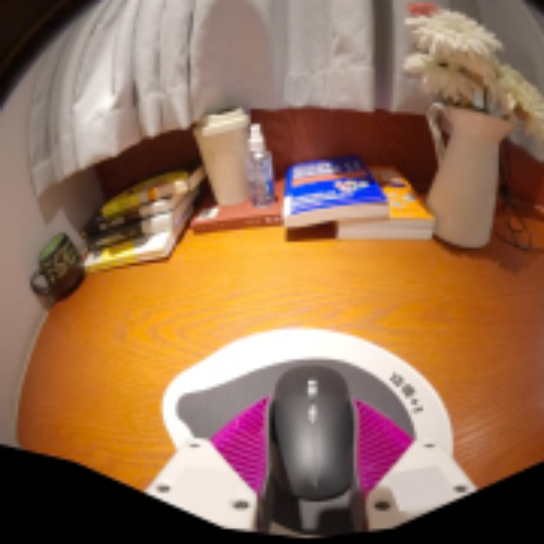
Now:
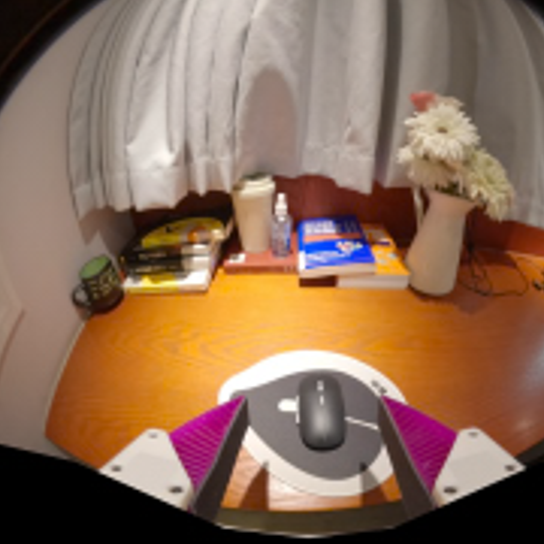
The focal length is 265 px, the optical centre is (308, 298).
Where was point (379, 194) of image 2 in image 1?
[385, 127]
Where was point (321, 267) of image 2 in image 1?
[314, 211]
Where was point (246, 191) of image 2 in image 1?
[210, 127]
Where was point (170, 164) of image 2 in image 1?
[111, 107]
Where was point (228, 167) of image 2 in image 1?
[182, 99]
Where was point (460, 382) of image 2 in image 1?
[515, 369]
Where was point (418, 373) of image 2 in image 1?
[459, 358]
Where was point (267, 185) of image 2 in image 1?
[237, 118]
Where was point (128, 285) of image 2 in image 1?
[88, 263]
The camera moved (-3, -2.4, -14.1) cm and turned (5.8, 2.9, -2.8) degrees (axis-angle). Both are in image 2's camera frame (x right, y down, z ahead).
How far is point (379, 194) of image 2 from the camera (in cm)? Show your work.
Match in image 1: (385, 127)
Lens distortion: too large to triangulate
Estimated depth ~ 61.7 cm
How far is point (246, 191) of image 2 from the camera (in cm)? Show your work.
Match in image 1: (210, 127)
Lens distortion: too large to triangulate
Estimated depth ~ 46.5 cm
